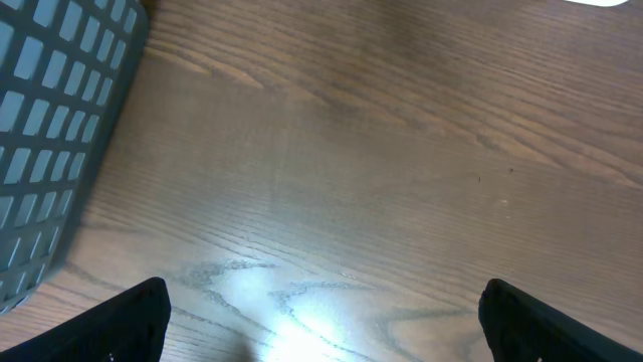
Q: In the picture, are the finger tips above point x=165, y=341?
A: Yes.
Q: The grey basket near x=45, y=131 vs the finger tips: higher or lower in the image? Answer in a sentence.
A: In the image, the grey basket near x=45, y=131 appears higher than the finger tips.
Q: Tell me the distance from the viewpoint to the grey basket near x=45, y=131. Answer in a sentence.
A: It's 242 millimetres away.
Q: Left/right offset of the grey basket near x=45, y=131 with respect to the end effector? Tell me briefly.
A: Should be 209 millimetres left.
